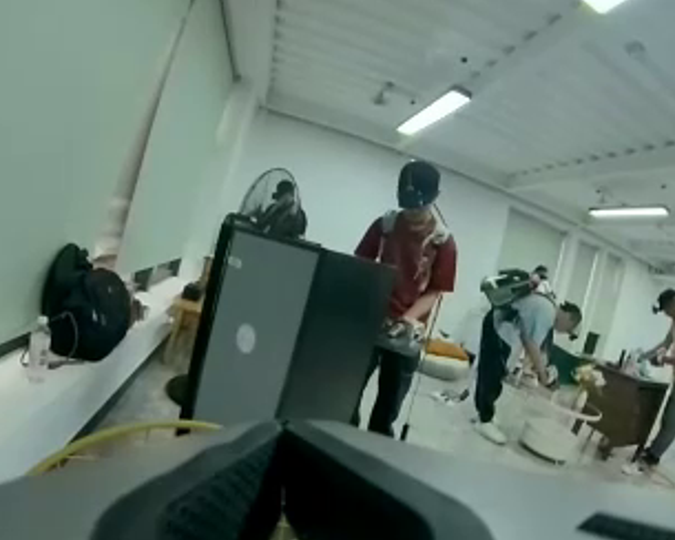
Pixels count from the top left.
Estimate how far from the lens the spot at (x=102, y=215) is.
(A) 5.6 m (B) 2.7 m (C) 1.3 m
(C)
Q: distance between the spot at (x=364, y=313) and the spot at (x=144, y=383)?
(A) 1.5 m (B) 1.0 m (C) 0.6 m
(A)
depth from camera for the spot at (x=85, y=235)
(A) 5.7 m (B) 1.2 m (C) 2.6 m (D) 12.4 m
(B)
Which is nearest the camera out of the spot at (x=364, y=313) and the spot at (x=470, y=257)?
(A) the spot at (x=470, y=257) (B) the spot at (x=364, y=313)
(B)
The spot at (x=578, y=268) vs the spot at (x=144, y=383): is the first one nearer the camera?
(A) No (B) Yes
(A)
What's the depth of the spot at (x=357, y=200) in this frame?
(A) 12.5 m (B) 2.4 m (C) 7.2 m (D) 4.1 m
(D)
How much distance lies between the spot at (x=102, y=215) and the spot at (x=578, y=268), point to point?
(A) 11.2 m (B) 6.0 m (C) 20.8 m
(B)
